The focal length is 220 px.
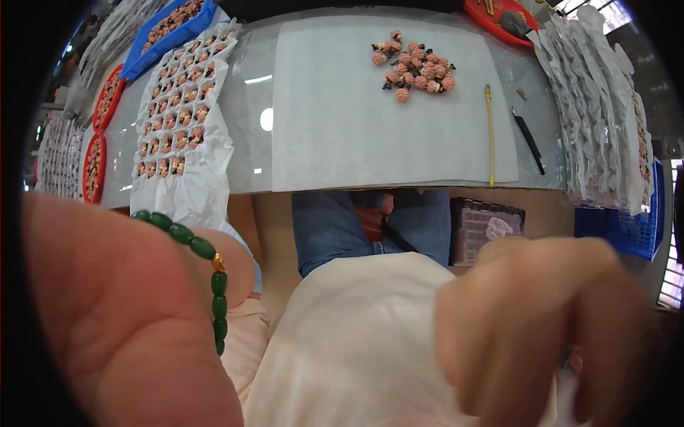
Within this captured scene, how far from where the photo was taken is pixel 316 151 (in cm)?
30.0

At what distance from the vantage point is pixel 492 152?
291 mm

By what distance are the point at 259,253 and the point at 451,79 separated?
3.603 ft

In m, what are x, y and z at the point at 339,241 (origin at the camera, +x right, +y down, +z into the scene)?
(-0.039, 0.062, 0.483)

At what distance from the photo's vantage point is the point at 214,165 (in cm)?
27.7

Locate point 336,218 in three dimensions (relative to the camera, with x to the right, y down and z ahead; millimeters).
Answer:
(-47, 12, 488)

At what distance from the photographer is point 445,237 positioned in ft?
1.597

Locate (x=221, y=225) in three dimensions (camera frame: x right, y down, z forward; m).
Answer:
(-0.164, 0.015, 0.229)

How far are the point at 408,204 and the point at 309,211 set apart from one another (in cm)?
23.6

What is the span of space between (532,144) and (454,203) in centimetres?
71.1

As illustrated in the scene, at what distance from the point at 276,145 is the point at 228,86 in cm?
17.1

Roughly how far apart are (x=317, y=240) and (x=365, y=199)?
27.7 cm

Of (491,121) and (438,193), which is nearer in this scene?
(491,121)

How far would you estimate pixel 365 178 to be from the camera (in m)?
0.305

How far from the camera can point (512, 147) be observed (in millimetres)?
295

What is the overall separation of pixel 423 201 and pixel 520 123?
29.2cm

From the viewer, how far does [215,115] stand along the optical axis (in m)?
0.263

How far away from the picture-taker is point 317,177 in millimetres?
305

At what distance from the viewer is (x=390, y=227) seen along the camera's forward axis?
51.0cm
